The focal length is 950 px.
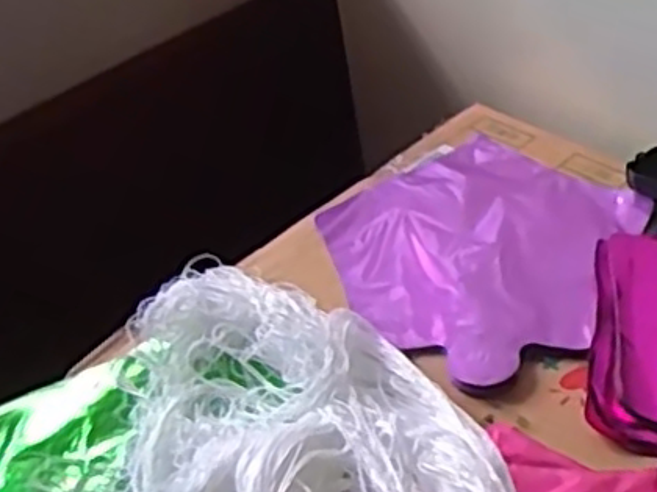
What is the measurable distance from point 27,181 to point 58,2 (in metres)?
0.182

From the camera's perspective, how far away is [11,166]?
3.285ft

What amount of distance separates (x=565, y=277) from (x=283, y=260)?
0.685 ft

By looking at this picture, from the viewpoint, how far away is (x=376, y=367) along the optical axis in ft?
1.914

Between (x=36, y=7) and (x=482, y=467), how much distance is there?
0.714m

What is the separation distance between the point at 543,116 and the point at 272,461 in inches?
19.75

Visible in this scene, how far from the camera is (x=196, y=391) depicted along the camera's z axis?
585mm

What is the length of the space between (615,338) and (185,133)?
2.364ft

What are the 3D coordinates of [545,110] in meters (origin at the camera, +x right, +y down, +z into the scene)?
(0.201, -0.123, 0.859)

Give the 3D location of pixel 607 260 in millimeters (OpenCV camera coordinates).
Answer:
(197, 10, 644)

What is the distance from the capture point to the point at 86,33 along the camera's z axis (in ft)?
3.512

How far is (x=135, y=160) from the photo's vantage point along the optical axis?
1131mm

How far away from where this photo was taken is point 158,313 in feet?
2.052

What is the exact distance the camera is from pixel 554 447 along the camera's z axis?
53.7cm

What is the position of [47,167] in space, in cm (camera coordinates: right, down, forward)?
(-28.2, -7.6, 103.4)

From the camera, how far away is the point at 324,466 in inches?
19.62

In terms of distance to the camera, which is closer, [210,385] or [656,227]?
[210,385]

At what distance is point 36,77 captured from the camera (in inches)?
41.28

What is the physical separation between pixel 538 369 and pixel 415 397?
0.083 metres
